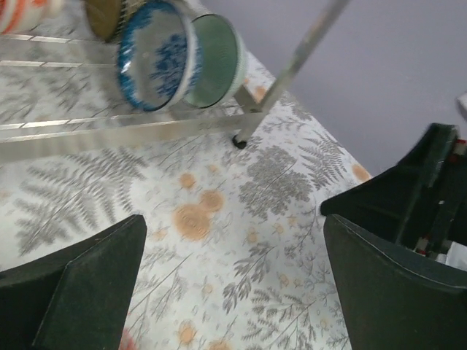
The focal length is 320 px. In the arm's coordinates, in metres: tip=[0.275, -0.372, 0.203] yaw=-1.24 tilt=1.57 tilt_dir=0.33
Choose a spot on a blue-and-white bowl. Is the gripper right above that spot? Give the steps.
Blue-and-white bowl: at (160, 52)
Going straight down, the gripper lands at: (139, 319)
Gap right in the picture ≈ -0.052 m (as if seen from straight overhead; perspective puts the point's pixel right of the landing spot)
Gap up in the picture ≈ 0.284 m
Picture right, in the arm's axes = (cos(yaw), sin(yaw)) = (cos(-1.24), sin(-1.24)) = (0.325, -0.946)
Picture up, in the arm's axes = (-sin(yaw), cos(yaw)) = (0.946, 0.325)
Move = gap right · picture right + gap up · picture up = -0.052 · (0.325, -0.946) + 0.284 · (0.946, 0.325) = (0.252, 0.141) m
Target = tip + move = (0.275, -0.372) + (0.252, 0.141) = (0.527, -0.231) m
Length of the move = √(0.252² + 0.141²) = 0.289 m
Lined up (within 0.02 m)? 0.289 ≥ 0.02, so no
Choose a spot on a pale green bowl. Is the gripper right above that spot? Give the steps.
Pale green bowl: at (225, 60)
Going straight down, the gripper lands at: (139, 319)
Gap right in the picture ≈ 0.017 m
Gap up in the picture ≈ 0.262 m
Picture right, in the arm's axes = (cos(yaw), sin(yaw)) = (cos(-1.24), sin(-1.24)) = (0.325, -0.946)
Picture up, in the arm's axes = (-sin(yaw), cos(yaw)) = (0.946, 0.325)
Move = gap right · picture right + gap up · picture up = 0.017 · (0.325, -0.946) + 0.262 · (0.946, 0.325) = (0.253, 0.069) m
Target = tip + move = (0.275, -0.372) + (0.253, 0.069) = (0.528, -0.303) m
Length of the move = √(0.253² + 0.069²) = 0.262 m
Lined up (within 0.02 m)? 0.262 ≥ 0.02, so no
